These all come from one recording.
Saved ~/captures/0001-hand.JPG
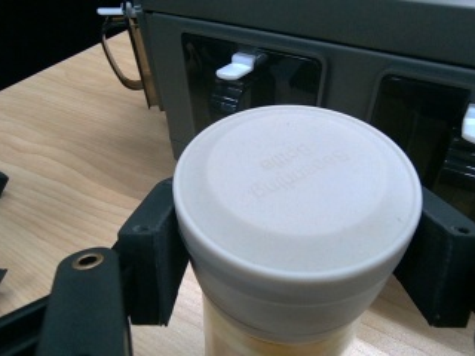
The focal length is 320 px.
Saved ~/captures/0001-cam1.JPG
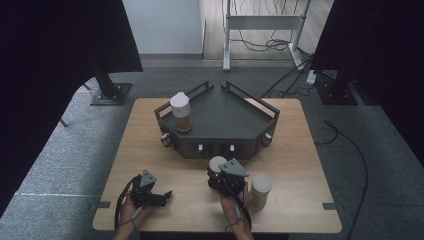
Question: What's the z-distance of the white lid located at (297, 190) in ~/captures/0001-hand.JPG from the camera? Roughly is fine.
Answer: 0.07 m, roughly.

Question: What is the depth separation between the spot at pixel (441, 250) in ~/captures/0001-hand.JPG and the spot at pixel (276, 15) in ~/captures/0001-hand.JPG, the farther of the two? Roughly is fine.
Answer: 0.08 m.

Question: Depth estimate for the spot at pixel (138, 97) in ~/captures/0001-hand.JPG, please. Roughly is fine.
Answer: I'd say 0.36 m.

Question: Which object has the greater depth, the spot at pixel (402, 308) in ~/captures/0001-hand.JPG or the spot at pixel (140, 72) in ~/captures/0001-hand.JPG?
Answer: The spot at pixel (140, 72) in ~/captures/0001-hand.JPG, I'd say.

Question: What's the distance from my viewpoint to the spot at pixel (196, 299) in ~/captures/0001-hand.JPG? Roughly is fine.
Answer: 0.19 m.

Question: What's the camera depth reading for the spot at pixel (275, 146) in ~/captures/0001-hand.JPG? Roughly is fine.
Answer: Somewhere near 0.08 m.

